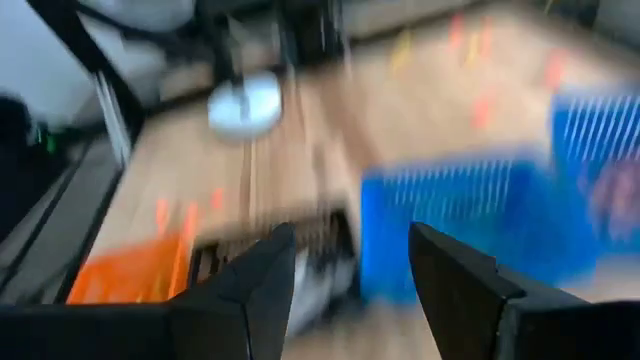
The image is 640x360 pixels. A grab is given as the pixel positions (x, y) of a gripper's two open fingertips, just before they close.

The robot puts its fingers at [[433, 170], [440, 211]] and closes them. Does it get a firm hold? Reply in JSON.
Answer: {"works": true}

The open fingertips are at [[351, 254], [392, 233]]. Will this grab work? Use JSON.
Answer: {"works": true}

